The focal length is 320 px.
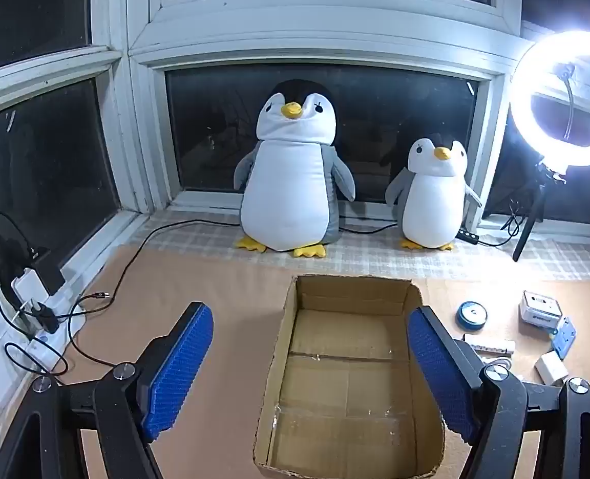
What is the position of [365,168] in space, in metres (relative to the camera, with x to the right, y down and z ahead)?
(0.145, -0.145, 0.623)

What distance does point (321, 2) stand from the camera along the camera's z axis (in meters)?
0.401

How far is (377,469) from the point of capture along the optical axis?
0.823ft

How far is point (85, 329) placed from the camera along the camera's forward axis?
0.402m

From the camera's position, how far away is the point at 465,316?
40.9 cm

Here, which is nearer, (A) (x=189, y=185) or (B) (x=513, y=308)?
(B) (x=513, y=308)

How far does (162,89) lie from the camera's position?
1.872ft

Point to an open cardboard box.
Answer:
(425, 472)

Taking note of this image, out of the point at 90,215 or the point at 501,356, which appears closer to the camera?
the point at 501,356

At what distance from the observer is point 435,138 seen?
0.471 meters

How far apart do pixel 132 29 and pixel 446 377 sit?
0.689 metres

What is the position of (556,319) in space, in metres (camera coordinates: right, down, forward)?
(0.389, 0.129, 0.340)

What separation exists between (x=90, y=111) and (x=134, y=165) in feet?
0.518

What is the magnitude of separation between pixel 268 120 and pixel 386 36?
242mm

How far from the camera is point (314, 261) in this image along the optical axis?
54.3 centimetres

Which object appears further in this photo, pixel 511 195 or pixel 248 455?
pixel 511 195

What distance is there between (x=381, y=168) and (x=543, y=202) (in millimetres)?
346

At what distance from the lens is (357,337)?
1.311 ft
